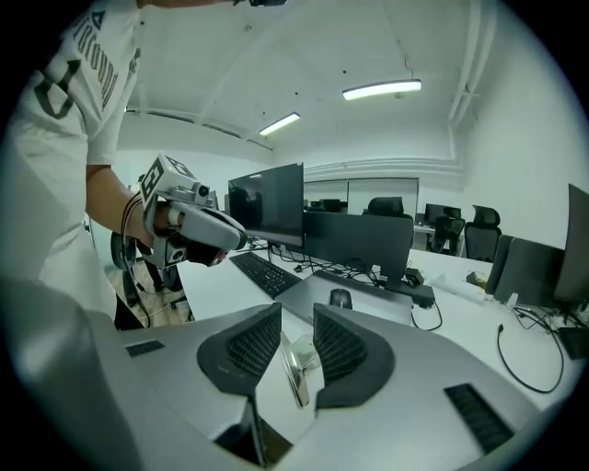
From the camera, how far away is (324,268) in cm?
62.2

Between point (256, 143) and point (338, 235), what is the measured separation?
4977mm

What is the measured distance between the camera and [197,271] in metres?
0.568

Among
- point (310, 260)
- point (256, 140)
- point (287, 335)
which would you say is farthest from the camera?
point (256, 140)

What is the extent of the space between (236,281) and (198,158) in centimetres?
397.8

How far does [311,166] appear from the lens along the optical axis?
3.423 meters

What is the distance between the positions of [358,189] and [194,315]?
3961mm

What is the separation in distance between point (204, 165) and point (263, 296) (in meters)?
4.063

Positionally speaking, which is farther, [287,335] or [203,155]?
[203,155]

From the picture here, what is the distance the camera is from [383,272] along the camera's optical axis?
51.4 centimetres

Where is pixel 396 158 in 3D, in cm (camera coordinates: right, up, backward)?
(193.1, 152.2, -217.3)

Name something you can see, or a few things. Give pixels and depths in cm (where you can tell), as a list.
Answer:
- white desk (230,295): 42.7 cm
- mouse (342,297): 34.2 cm
- metal clip (297,368)

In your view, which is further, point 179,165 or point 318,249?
point 318,249

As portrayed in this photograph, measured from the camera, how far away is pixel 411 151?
2.134 metres

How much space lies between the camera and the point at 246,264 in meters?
0.638

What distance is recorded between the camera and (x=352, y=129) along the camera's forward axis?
274.5 centimetres

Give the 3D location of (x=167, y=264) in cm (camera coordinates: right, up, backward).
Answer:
(-19.9, -4.3, -16.7)

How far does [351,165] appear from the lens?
2.869 metres
